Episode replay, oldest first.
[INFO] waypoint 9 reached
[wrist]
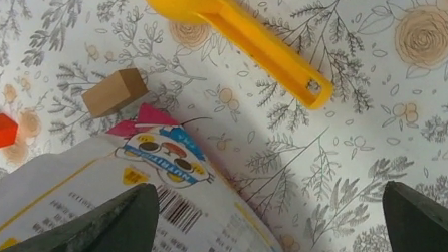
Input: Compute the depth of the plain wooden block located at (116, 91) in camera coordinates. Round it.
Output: about 0.37 m
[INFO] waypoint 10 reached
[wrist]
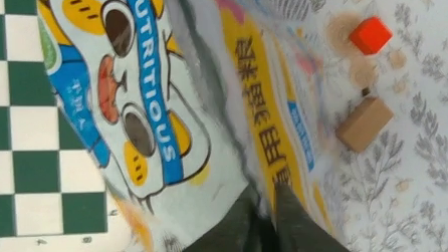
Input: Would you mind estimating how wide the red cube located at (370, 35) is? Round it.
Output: about 0.03 m
